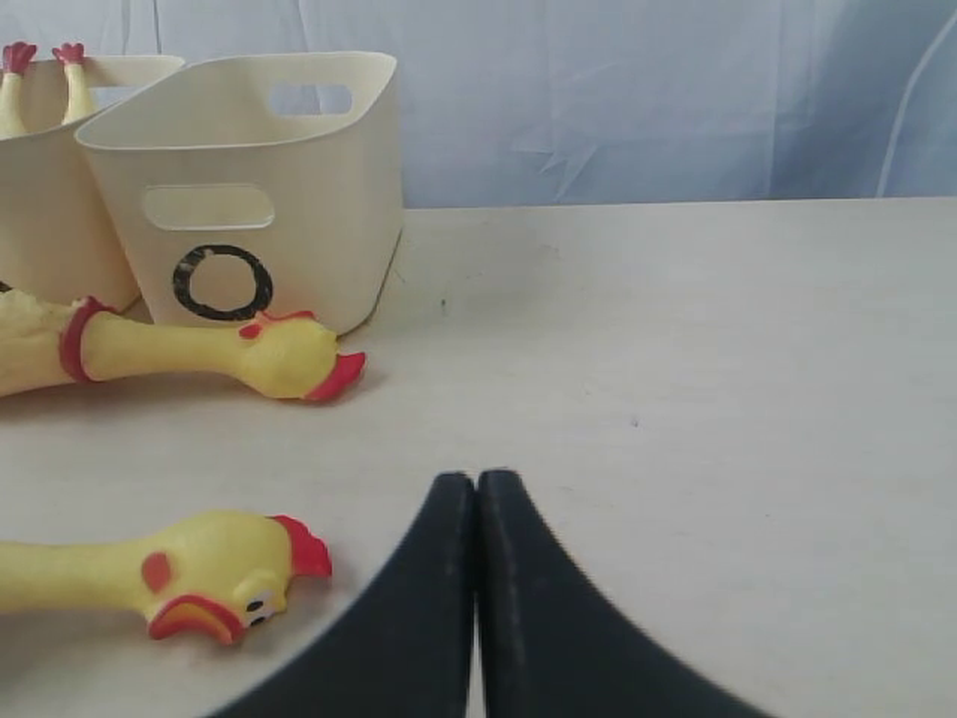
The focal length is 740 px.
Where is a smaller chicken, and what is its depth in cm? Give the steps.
Position in the image: (211, 575)
Opposite edges: (165, 528), (165, 636)
Span in the image = 636 - 528 = 108 px
Physical span ≈ 4.3 cm
Depth = focal length * physical span / span in the image = 740 * 4.3 / 108 = 29.5 cm
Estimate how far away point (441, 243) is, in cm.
63.6
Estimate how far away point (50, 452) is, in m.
0.425
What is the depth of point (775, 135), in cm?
75.3
